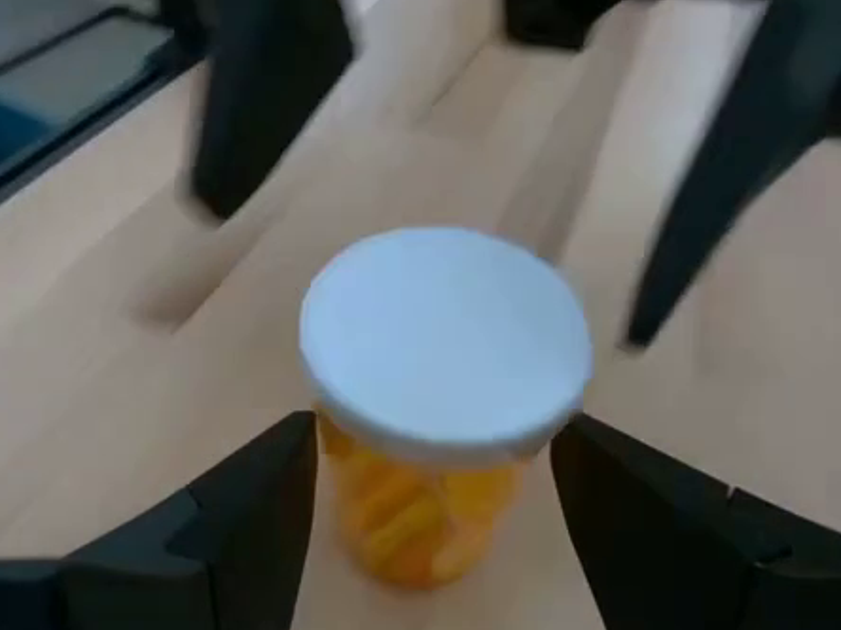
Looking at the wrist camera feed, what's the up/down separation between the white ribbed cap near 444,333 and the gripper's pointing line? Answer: 2.2 centimetres up.
